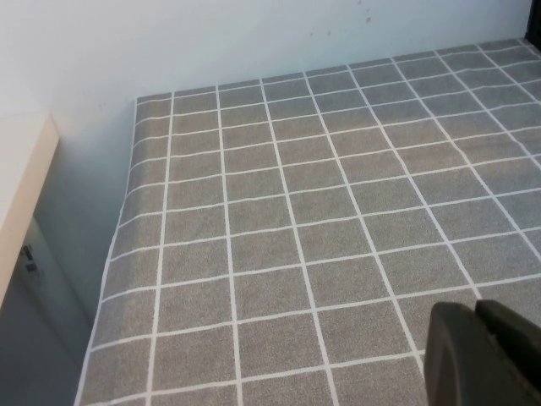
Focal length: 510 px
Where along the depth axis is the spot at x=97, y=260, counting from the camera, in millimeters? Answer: I'd estimate 711 mm.
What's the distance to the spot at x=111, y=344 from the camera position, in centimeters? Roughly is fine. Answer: Close to 32 cm.
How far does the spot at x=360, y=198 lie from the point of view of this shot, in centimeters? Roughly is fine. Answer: Estimated at 40 cm.
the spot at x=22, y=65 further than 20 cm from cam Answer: Yep.
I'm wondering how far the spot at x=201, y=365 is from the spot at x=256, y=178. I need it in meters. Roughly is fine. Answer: 0.18 m or so.
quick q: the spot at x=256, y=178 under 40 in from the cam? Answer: Yep.
